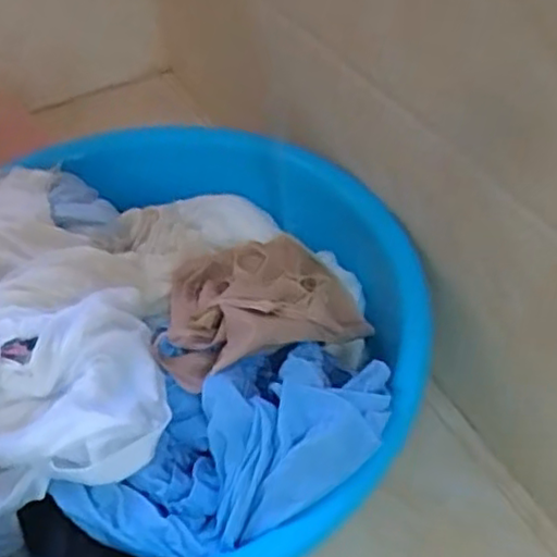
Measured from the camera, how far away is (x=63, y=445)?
501mm

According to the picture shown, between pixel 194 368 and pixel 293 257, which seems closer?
pixel 194 368

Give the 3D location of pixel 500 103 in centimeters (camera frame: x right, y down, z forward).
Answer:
(16.8, -13.2, 53.8)

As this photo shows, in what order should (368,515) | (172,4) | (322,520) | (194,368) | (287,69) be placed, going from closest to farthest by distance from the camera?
(322,520)
(194,368)
(368,515)
(287,69)
(172,4)

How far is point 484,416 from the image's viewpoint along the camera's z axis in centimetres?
67.8

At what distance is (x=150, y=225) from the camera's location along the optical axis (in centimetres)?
69.6

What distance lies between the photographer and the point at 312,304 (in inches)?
22.40

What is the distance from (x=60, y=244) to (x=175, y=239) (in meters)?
0.097

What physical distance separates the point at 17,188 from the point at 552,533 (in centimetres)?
55.5

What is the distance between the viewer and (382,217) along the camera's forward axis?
677 millimetres

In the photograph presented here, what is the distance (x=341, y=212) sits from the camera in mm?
698

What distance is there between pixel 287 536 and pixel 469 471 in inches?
10.13

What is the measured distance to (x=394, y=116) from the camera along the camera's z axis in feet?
2.082

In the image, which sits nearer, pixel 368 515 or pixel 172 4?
pixel 368 515

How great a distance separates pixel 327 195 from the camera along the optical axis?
0.702m

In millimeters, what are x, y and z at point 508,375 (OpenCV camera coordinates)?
(202, 85, 634)

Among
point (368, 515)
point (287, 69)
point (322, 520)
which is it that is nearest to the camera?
point (322, 520)

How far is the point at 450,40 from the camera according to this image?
0.491m

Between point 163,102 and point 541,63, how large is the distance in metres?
0.770

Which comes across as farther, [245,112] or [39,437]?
[245,112]

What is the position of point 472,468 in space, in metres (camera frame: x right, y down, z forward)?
(0.179, 0.175, 0.671)

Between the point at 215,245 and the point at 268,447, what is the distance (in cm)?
21.4

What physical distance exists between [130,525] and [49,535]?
4.21 inches
